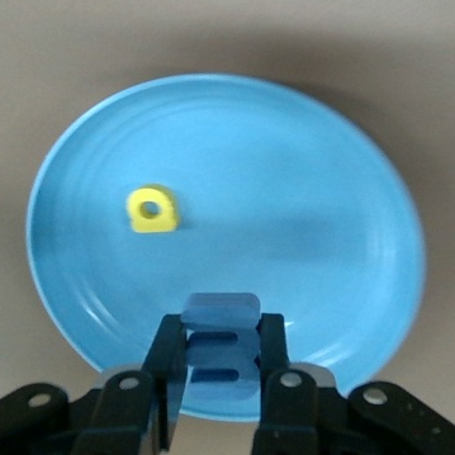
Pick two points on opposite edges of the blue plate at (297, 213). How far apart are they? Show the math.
Actual span ≈ 19.2 cm
Opposite edges: (29, 209), (422, 246)
Span in the image = √((422 - 29)² + (246 - 209)²) = 395 px
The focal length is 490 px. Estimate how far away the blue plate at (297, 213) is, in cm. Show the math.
Depth = focal length × actual span / span in the image = 490 × 19.2 / 395 = 23.8 cm
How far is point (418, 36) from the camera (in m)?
0.220
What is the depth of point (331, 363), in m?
0.268
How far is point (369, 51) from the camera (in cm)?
22.4
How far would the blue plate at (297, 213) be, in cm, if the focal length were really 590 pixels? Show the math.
Depth = focal length × actual span / span in the image = 590 × 19.2 / 395 = 28.7 cm
